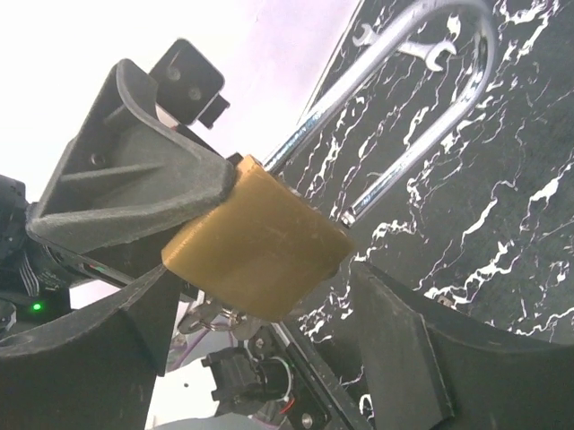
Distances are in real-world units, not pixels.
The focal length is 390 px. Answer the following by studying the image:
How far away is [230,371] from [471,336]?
497mm

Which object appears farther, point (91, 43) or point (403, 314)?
point (91, 43)

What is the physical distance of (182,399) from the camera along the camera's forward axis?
0.485 metres

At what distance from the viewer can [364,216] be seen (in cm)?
55.1

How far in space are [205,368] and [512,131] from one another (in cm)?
46.5

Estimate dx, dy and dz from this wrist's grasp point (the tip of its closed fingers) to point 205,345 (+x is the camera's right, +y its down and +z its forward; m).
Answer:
(-0.142, 0.231, 0.587)

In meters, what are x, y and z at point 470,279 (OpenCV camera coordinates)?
(0.201, 0.072, 0.433)

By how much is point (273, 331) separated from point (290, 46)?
0.484m

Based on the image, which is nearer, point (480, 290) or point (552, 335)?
point (552, 335)

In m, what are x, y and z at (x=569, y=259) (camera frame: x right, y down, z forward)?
(0.263, 0.042, 0.370)

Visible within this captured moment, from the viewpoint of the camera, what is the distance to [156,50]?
1.824 feet

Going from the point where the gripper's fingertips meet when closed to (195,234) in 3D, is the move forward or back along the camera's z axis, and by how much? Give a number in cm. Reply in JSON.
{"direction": "back", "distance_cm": 2.8}

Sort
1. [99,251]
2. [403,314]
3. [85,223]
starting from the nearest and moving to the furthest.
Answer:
[403,314] → [85,223] → [99,251]

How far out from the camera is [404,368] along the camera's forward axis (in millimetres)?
95

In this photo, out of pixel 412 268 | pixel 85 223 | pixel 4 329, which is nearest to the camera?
pixel 85 223

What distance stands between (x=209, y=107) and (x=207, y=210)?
0.510ft

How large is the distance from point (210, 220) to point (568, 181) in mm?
393

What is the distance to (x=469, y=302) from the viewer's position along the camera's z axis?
16.93 inches

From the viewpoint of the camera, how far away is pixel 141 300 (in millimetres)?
103

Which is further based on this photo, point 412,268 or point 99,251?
point 412,268

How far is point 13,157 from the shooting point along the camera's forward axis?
53.2 centimetres

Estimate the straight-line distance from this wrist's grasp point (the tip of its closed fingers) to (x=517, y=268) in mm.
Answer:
355

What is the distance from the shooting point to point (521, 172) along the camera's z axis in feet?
1.349

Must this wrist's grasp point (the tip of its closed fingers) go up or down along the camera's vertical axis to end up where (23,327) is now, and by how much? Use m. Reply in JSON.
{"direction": "down", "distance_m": 0.052}

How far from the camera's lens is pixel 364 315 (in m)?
0.130

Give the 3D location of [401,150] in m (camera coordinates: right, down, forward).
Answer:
(0.151, -0.086, 0.523)

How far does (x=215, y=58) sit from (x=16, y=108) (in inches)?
11.42
